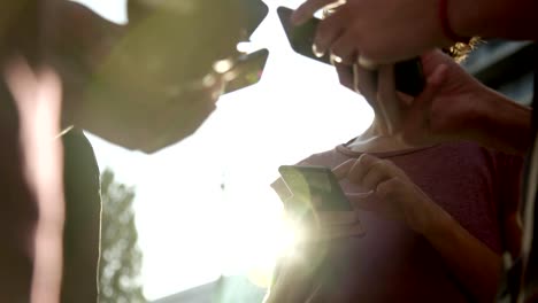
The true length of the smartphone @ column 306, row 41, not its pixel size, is 135 mm.
